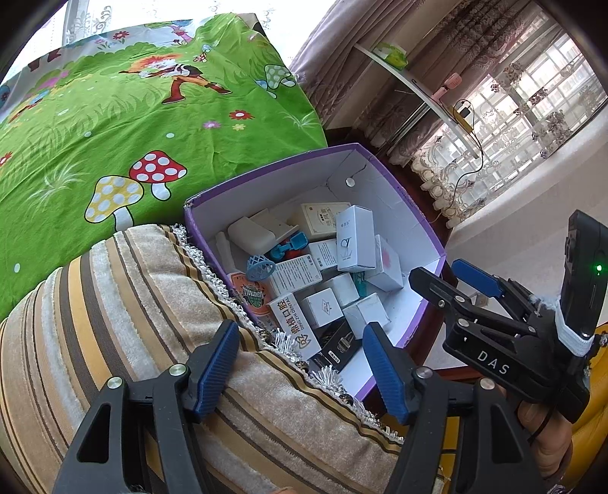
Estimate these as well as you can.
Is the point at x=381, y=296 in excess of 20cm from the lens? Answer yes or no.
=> Yes.
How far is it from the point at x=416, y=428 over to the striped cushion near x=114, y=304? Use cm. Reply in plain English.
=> A string stretched from the point at x=416, y=428 to the striped cushion near x=114, y=304 would measure 13.1cm.
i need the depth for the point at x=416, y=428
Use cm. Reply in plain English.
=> In this image, the depth of the point at x=416, y=428 is roughly 4.7cm.
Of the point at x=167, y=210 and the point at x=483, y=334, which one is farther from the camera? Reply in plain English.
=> Comparing the point at x=483, y=334 with the point at x=167, y=210, the object at greater depth is the point at x=167, y=210.
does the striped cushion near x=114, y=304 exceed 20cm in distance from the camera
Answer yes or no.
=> No.
